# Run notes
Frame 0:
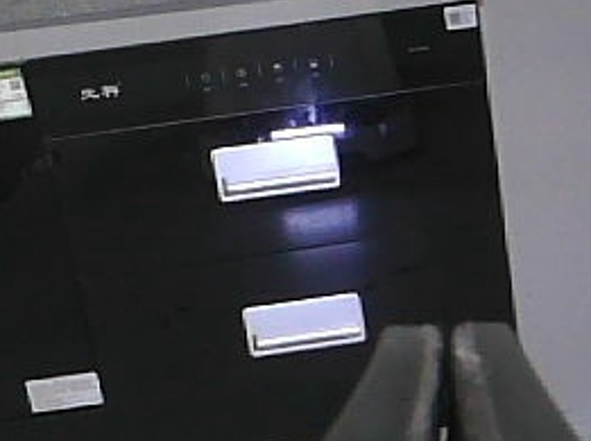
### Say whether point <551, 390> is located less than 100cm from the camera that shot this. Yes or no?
no

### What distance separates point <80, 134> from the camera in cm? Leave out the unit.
153

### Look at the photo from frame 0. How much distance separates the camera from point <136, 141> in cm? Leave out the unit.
153

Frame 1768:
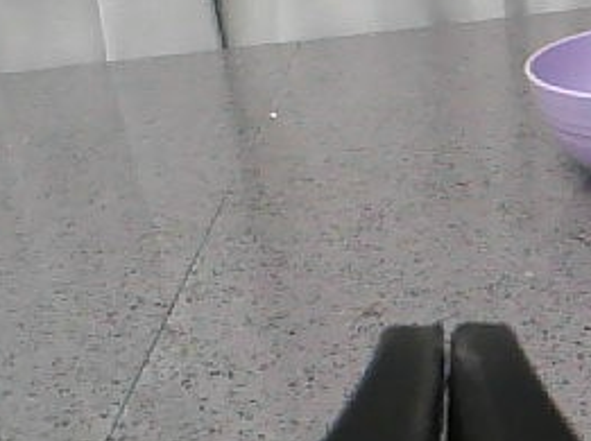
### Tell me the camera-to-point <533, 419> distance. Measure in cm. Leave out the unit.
8

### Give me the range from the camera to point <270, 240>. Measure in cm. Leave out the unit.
52

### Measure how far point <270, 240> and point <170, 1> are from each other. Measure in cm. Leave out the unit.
41

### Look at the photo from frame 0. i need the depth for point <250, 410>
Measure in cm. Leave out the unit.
169

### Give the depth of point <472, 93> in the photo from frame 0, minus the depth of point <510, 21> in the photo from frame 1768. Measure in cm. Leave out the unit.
61

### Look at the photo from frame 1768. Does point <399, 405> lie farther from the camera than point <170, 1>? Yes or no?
no

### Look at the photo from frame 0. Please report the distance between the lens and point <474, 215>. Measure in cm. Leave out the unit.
155

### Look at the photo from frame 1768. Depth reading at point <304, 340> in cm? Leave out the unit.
43

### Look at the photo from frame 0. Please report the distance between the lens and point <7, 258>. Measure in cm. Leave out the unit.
161

